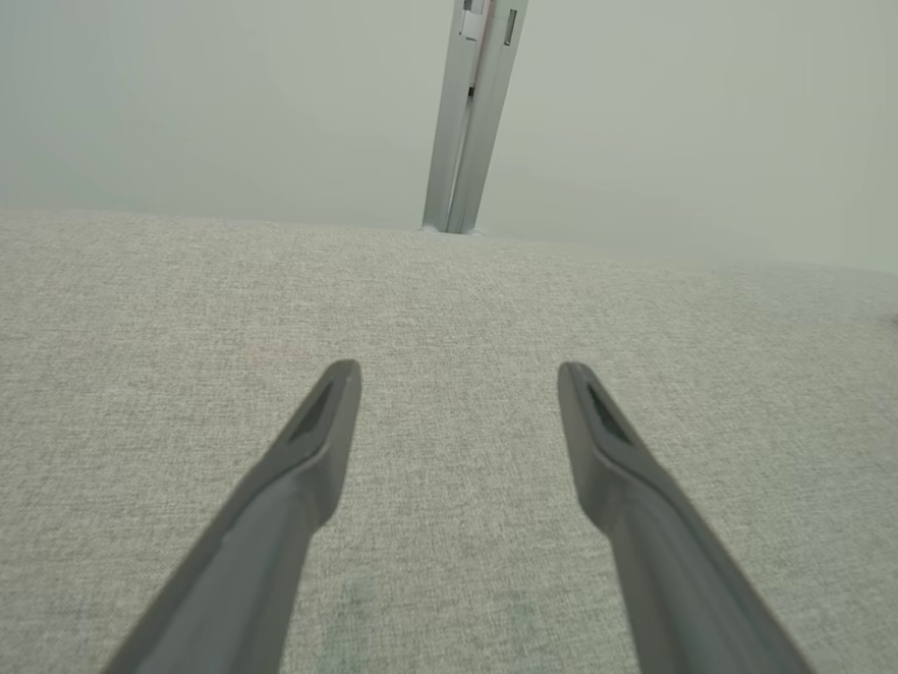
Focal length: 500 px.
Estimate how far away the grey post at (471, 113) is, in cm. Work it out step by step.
Real span ~ 7.6 cm
Edge pixels: (439, 108), (500, 118)
Span in the image = sqrt((500 - 439)**2 + (118 - 108)**2) = 62 px
Depth = focal length * real span / span in the image = 500 * 7.6 / 62 = 61.3 cm
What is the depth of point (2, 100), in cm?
49.5
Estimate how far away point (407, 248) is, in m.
0.332
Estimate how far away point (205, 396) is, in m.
0.191
